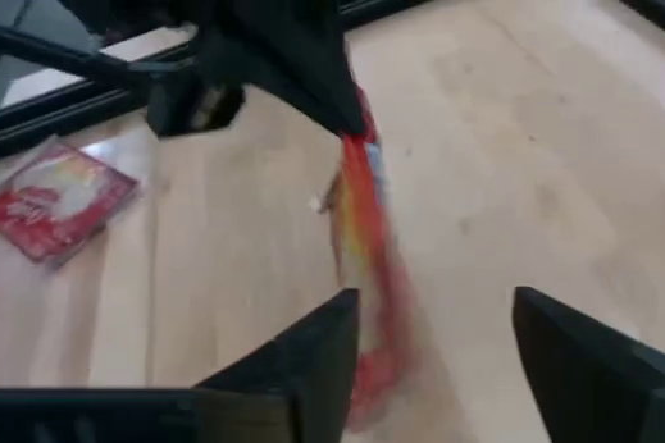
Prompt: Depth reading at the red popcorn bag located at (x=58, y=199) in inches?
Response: 15.1

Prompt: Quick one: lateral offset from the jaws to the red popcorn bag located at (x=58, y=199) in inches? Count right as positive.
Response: -12.9

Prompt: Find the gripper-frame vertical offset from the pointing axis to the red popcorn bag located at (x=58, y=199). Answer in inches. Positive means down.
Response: 2.0

